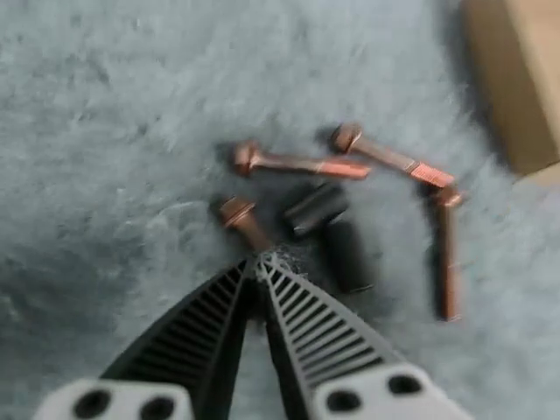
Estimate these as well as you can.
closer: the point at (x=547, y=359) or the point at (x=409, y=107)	The point at (x=547, y=359).
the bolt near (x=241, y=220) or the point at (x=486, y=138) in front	The bolt near (x=241, y=220).
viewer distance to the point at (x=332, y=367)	82 millimetres.
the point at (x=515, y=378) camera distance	197 millimetres.
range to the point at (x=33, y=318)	159 millimetres.
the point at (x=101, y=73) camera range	201 millimetres.
